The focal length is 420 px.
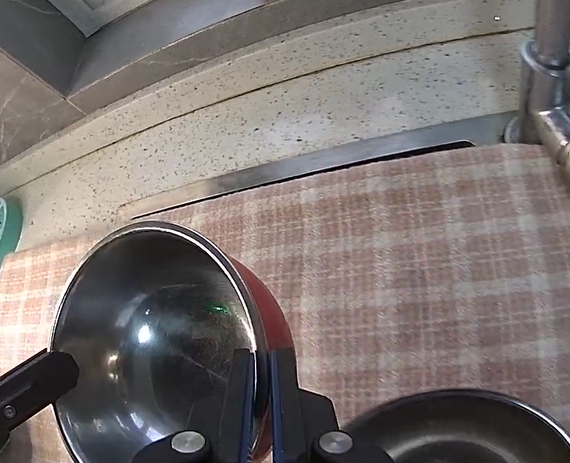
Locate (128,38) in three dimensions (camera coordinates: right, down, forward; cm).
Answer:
(-16.9, -21.6, 40.4)

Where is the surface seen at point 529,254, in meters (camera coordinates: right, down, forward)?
(0.149, 0.012, 0.223)

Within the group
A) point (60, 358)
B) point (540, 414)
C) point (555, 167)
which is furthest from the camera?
point (555, 167)

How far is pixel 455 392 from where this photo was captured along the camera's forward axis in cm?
15.1

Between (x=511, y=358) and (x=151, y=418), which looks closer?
(x=151, y=418)

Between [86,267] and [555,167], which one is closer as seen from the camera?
[86,267]

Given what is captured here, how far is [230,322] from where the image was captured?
0.158m

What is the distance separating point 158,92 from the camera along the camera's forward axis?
0.403 meters

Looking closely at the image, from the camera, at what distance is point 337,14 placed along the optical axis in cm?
33.6

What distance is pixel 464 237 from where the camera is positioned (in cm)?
24.5

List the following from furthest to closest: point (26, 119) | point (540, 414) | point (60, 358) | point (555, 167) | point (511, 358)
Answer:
point (26, 119), point (555, 167), point (511, 358), point (60, 358), point (540, 414)

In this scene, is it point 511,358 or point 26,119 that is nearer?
point 511,358

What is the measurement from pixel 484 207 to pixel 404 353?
0.106m

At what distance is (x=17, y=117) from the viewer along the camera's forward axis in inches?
16.87

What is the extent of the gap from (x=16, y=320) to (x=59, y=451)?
0.163 meters

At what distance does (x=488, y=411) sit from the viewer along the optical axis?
14.7 centimetres

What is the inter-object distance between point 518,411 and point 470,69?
11.47 inches

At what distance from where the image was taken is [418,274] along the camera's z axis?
24.8 cm

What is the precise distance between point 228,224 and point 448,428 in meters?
0.220

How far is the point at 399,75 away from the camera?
35.0 cm

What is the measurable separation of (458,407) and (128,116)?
0.425 m

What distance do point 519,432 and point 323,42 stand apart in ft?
1.104

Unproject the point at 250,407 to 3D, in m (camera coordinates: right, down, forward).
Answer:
(-0.008, 0.041, 0.091)
